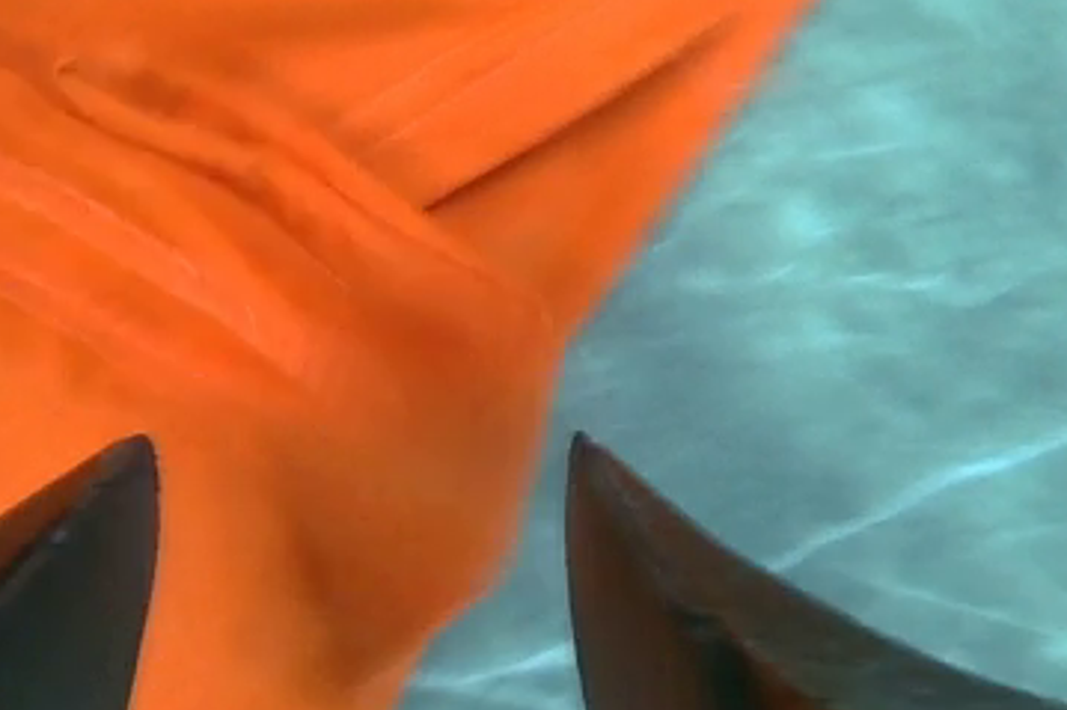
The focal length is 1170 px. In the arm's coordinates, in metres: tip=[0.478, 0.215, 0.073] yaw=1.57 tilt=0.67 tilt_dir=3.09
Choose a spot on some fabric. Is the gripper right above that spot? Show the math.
Fabric: pixel (1, 46)
Going straight down, the gripper lands at: (358, 392)
Offset right in the picture ≈ -0.055 m
Offset up in the picture ≈ 0.053 m
Picture right, in the arm's axes = (cos(yaw), sin(yaw)) = (cos(1.57), sin(1.57)) = (0.001, 1.000)
Picture up, in the arm's axes = (-sin(yaw), cos(yaw)) = (-1.000, 0.001)
Move = offset right × picture right + offset up × picture up = -0.055 × (0.001, 1.000) + 0.053 × (-1.000, 0.001) = (-0.053, -0.055) m
New position = tip + move = (0.478, 0.215) + (-0.053, -0.055) = (0.425, 0.160) m
Length of the move = √((-0.053)² + (-0.055)²) = 0.076 m
Lined up (within 0.02 m)? 0.076 ≥ 0.02, so no
